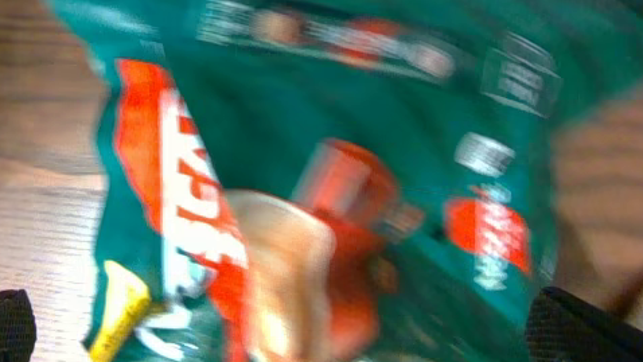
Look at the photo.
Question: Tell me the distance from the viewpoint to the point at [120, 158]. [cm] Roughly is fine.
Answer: 18cm from the camera.

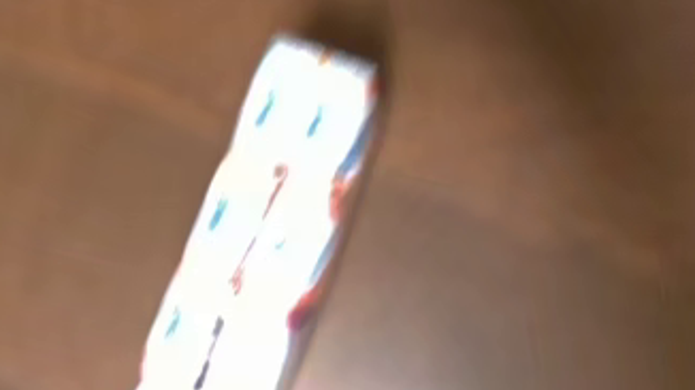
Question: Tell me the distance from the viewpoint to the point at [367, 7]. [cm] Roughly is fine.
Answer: 38cm from the camera.

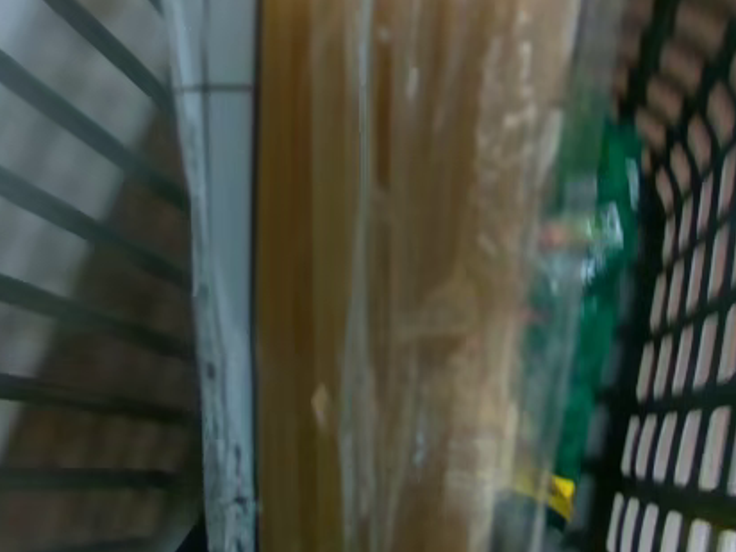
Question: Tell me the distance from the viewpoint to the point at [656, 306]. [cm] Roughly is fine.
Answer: 27cm from the camera.

